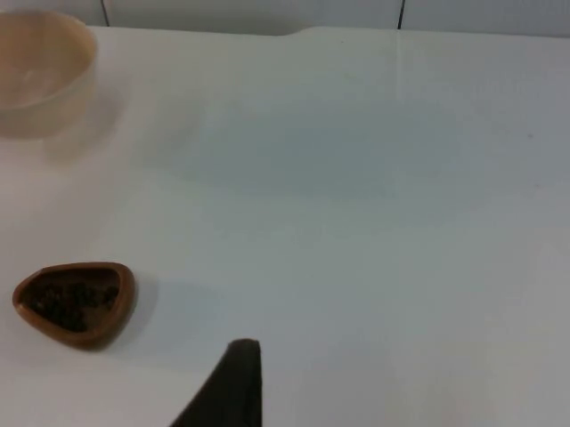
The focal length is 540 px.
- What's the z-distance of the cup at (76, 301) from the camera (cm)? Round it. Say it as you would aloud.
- Forty-four centimetres
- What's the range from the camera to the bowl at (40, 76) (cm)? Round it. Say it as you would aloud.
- Fifty-eight centimetres
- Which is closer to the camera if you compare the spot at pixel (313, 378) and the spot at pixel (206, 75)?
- The spot at pixel (313, 378)
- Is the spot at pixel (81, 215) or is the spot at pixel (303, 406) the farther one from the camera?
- The spot at pixel (81, 215)
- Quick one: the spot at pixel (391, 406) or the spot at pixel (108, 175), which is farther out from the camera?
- The spot at pixel (108, 175)
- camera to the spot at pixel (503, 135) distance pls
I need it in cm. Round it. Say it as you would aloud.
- Fifty-eight centimetres
